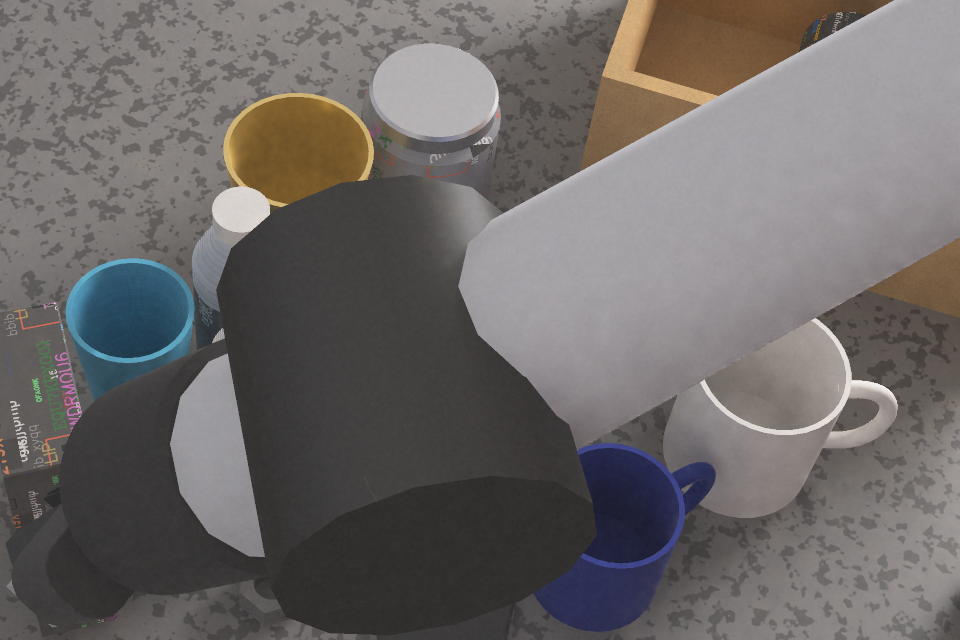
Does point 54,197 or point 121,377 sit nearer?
point 121,377

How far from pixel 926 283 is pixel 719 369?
68.7 cm

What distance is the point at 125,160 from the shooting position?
1120 mm

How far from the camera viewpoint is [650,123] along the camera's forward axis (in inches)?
41.67

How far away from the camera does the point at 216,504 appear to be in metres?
0.474

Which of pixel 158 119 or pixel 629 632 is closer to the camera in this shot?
pixel 629 632

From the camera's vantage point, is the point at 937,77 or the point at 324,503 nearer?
the point at 324,503

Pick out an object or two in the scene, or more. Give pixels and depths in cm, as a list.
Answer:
- jar (433, 116): 103.7 cm
- cup (128, 321): 98.9 cm

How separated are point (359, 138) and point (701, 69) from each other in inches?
11.26

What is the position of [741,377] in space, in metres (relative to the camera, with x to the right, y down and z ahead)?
(0.155, 0.034, 1.051)

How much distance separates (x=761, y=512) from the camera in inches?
40.04

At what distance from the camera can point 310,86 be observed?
117.0cm

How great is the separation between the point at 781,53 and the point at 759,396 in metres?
0.285

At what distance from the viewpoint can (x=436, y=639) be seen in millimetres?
949

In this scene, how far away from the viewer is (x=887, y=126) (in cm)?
42.5

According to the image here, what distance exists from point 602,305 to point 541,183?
0.728 meters

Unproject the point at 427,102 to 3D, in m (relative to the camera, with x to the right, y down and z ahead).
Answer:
(-0.031, -0.128, 1.042)

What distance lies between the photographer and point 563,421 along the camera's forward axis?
427 mm
